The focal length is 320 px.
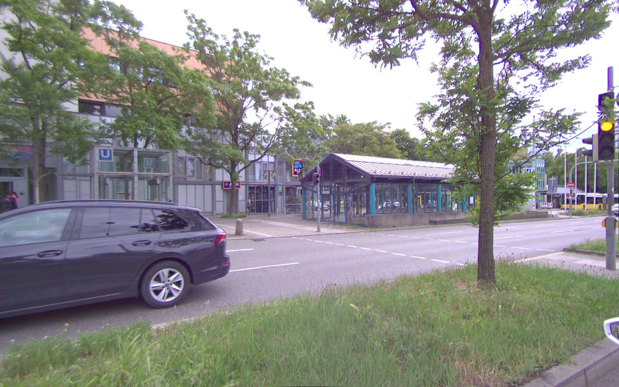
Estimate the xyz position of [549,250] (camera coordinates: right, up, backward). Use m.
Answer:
(6.61, -1.47, -8.83)

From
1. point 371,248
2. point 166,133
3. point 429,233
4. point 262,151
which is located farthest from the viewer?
point 262,151

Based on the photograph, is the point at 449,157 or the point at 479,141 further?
the point at 449,157

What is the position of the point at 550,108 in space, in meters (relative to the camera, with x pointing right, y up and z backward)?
(3.19, 1.12, -4.24)

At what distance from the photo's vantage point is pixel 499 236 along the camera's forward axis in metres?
12.7

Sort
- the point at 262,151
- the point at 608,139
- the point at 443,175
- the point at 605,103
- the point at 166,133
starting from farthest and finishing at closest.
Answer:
the point at 262,151, the point at 166,133, the point at 608,139, the point at 443,175, the point at 605,103

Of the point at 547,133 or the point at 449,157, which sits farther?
the point at 449,157

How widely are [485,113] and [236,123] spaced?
71.0ft

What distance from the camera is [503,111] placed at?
4.32 metres

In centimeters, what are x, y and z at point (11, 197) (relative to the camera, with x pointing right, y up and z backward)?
(-1904, -8, -2012)

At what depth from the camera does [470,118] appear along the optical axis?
15.5 feet

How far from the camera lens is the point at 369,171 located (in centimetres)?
1884

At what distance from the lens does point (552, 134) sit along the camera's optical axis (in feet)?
13.2

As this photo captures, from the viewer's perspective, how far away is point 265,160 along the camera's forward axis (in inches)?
1293

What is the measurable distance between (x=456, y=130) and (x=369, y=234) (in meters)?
9.19

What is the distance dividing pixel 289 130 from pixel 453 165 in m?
20.1

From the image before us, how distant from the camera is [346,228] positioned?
16.9 m

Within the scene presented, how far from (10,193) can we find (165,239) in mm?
23522

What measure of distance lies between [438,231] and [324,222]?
7037mm

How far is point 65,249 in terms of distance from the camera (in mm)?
3824

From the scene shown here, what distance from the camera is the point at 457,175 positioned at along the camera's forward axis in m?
4.74

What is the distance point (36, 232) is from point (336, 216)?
18.8m

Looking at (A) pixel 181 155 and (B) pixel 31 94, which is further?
(A) pixel 181 155
